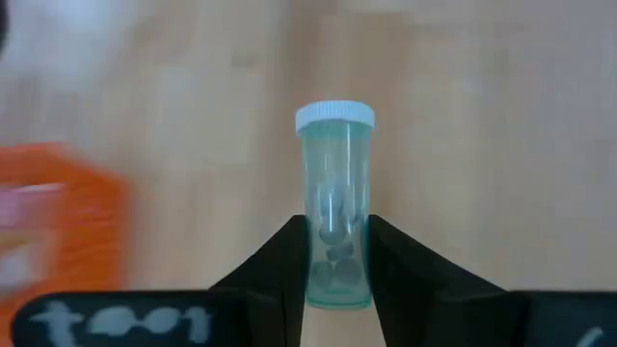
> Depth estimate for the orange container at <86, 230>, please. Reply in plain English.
From the viewpoint of this photo, the orange container at <86, 230> is 190mm away.
